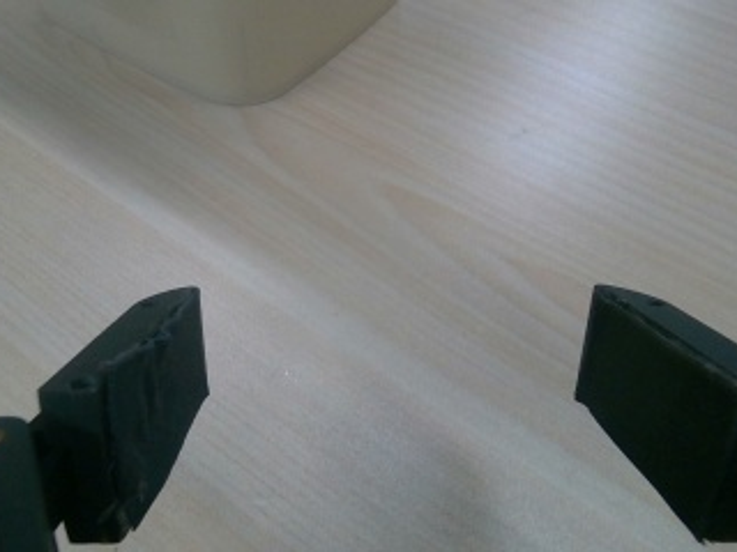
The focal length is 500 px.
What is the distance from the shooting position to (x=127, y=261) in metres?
0.161

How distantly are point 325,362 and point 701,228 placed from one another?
0.153 metres

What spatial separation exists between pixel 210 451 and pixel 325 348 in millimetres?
43

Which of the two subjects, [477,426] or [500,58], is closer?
[477,426]

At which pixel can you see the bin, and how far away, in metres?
(249,44), 0.184 metres

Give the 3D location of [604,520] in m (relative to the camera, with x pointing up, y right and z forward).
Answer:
(-0.064, 0.062, 0.133)

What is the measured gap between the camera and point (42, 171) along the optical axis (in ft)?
0.583

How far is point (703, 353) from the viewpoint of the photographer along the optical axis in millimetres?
70

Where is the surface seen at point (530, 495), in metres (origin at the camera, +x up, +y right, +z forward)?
(-0.058, 0.043, 0.134)

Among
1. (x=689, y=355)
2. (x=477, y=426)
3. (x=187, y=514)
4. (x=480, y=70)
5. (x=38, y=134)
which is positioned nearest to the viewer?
(x=689, y=355)

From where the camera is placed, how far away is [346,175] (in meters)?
0.190

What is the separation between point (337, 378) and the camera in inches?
5.77

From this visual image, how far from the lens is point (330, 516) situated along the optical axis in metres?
0.126

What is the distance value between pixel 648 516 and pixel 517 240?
0.092m

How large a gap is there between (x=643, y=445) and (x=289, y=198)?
13.6 cm

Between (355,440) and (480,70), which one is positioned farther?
(480,70)

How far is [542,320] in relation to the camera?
165 millimetres

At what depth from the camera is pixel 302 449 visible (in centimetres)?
13.4
